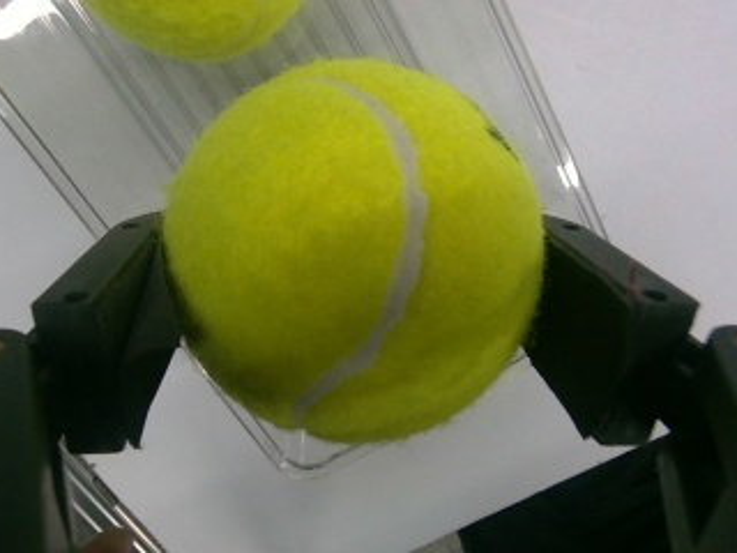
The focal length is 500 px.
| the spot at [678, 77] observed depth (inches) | 7.4 |
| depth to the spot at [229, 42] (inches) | 4.8 |
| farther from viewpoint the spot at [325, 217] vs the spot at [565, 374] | spot at [565, 374] |
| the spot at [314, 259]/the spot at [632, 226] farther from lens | spot at [632, 226] |
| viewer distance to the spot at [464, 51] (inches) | 6.9 |
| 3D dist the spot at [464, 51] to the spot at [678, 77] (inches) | 3.1 |
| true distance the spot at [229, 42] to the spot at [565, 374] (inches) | 4.2 |
